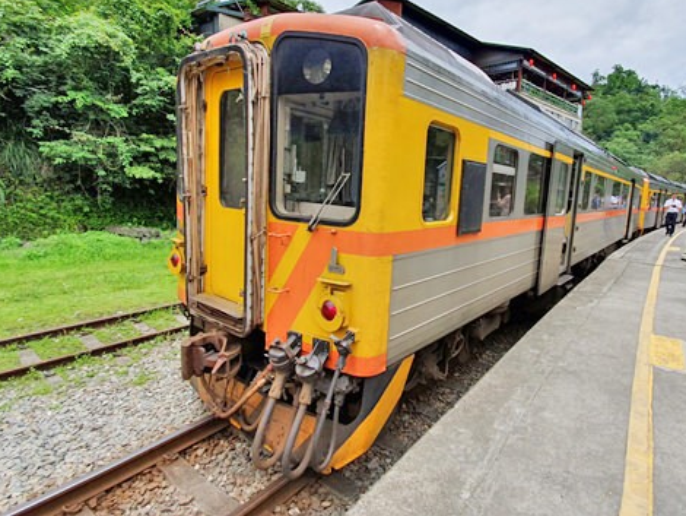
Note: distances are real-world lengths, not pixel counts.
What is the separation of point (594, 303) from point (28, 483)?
19.8 ft

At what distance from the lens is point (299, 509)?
10.00 feet

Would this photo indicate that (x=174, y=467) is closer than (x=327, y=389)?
No

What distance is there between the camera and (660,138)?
4100 cm

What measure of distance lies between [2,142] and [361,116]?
12.5 metres

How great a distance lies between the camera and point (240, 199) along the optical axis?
3.41 metres

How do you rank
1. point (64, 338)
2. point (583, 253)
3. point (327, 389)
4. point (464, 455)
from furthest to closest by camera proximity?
1. point (583, 253)
2. point (64, 338)
3. point (327, 389)
4. point (464, 455)

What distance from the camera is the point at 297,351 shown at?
2.94 m

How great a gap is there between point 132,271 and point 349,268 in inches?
321

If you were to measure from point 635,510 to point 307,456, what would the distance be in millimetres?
1787

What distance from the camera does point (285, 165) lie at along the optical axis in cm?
296

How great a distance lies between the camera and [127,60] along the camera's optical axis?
1160cm

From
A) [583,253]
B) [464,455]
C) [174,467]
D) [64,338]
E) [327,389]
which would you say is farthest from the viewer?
[583,253]

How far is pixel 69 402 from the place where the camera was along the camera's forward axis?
4.46 metres

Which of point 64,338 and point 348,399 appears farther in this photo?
point 64,338

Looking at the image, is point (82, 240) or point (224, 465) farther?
point (82, 240)

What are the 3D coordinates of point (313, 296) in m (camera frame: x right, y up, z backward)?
(-0.18, -0.24, -2.91)

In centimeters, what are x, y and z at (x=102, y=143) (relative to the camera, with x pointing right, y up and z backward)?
(-608, 298, -1175)

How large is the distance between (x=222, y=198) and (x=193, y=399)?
6.77 feet

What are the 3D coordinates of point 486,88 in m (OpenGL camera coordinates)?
(1.33, 1.57, -3.73)

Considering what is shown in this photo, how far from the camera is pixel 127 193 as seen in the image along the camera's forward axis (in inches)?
525

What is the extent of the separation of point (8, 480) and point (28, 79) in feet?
36.6

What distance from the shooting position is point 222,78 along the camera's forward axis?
3.33 meters
